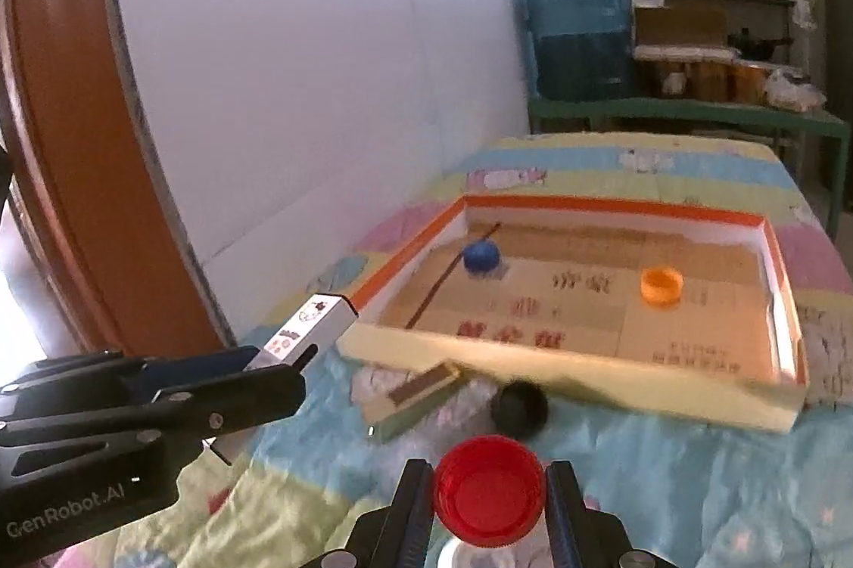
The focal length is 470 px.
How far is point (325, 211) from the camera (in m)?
0.454
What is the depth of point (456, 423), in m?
0.236
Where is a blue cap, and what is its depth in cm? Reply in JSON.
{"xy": [482, 256], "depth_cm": 36.8}
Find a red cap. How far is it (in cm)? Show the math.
Location: (490, 481)
Endpoints: (489, 436), (489, 547)
Span in pixels = 547 - 436 = 111 px
Real span ≈ 3.0 cm
Distance from the camera = focal length · real span / span in pixels = 470 · 3.0 / 111 = 12.7 cm
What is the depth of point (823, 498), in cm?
18.0
